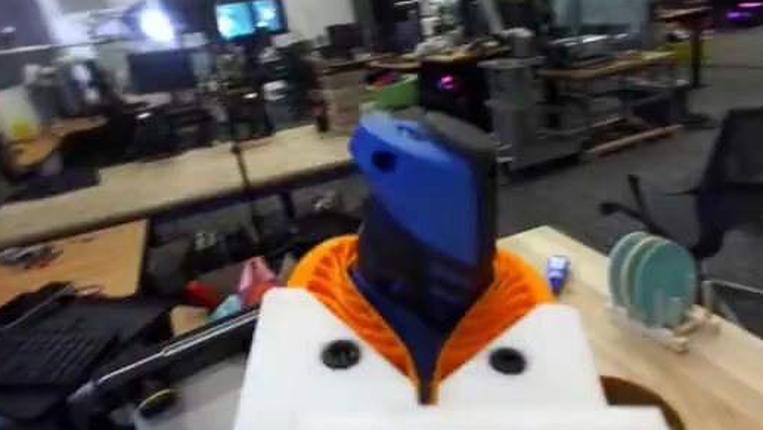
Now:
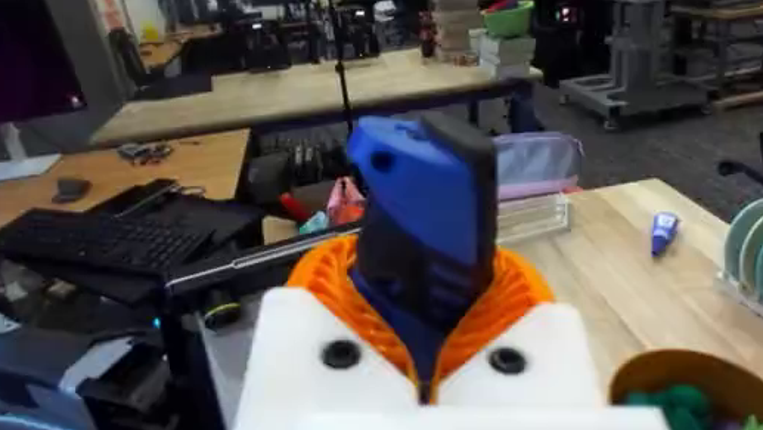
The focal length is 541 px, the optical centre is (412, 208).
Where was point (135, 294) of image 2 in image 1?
[35, 410]
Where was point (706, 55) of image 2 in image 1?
[574, 110]
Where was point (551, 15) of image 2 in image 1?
[433, 85]
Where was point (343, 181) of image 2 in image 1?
[252, 261]
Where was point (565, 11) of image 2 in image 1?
[446, 80]
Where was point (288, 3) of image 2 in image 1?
[174, 90]
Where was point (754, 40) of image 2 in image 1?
[612, 94]
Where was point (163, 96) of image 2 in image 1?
[43, 195]
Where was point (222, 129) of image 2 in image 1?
[115, 222]
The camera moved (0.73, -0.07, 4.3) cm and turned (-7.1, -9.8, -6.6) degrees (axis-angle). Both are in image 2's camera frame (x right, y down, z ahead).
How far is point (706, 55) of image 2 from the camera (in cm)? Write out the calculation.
In image 1: (574, 110)
Lens distortion: small
Without the rotation = (574, 110) rotated by (7.1, 9.8, 6.6) degrees = (704, 56)
Parallax in x = 704 - 706 = -2 px, too small to triangulate
Depth ≈ 431.8 cm
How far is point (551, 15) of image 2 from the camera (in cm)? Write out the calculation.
In image 1: (433, 85)
Lens distortion: small
Without the rotation = (433, 85) rotated by (7.1, 9.8, 6.6) degrees = (549, 17)
Parallax in x = 549 - 551 = -2 px, too small to triangulate
Depth ≈ 462.6 cm
